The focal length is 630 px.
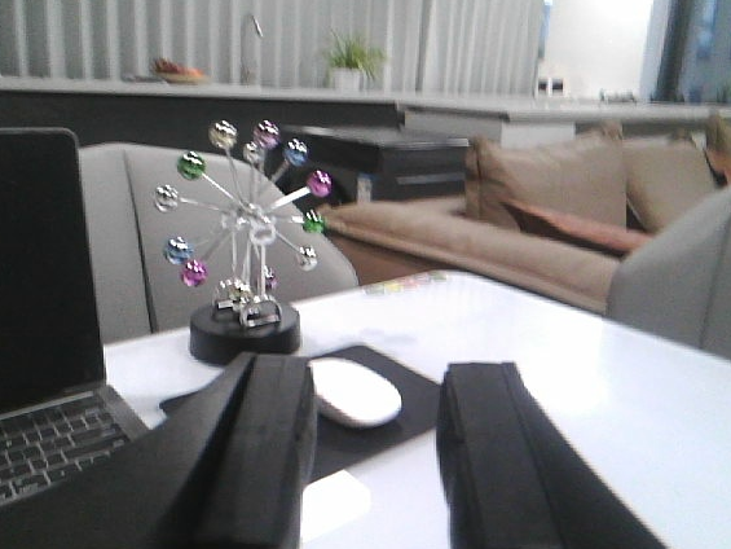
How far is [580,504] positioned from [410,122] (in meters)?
2.54

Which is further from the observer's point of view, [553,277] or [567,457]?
[553,277]

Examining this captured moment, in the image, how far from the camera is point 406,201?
6.303ft

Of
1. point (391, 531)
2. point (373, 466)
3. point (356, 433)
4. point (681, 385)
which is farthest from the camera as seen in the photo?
point (681, 385)

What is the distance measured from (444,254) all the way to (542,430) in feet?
4.37

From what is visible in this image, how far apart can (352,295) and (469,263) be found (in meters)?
0.63

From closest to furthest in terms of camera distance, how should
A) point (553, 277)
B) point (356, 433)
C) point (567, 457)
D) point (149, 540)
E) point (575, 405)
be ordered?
point (149, 540), point (567, 457), point (356, 433), point (575, 405), point (553, 277)

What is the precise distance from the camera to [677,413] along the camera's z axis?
530 mm

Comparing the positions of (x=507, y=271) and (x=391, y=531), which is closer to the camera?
(x=391, y=531)

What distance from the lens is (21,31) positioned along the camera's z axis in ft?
10.70

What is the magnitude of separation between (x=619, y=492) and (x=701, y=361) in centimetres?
27.1

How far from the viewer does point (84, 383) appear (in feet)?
1.70

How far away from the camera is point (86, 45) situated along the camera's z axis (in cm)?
343.3

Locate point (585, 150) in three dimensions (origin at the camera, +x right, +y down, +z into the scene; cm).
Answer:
(66.8, -37.5, 190.4)

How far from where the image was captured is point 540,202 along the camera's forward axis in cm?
170.3

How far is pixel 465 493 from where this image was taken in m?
0.08

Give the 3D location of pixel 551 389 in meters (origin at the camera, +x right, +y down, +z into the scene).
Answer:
(0.166, 0.102, 0.563)

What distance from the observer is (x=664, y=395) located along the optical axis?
0.56 metres

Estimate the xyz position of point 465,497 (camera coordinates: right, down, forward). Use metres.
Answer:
(0.013, 0.029, 0.083)

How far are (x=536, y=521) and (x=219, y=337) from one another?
0.53 m

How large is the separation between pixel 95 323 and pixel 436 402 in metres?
0.28

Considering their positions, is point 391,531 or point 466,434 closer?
point 466,434

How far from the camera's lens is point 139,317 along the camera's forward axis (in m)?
0.81
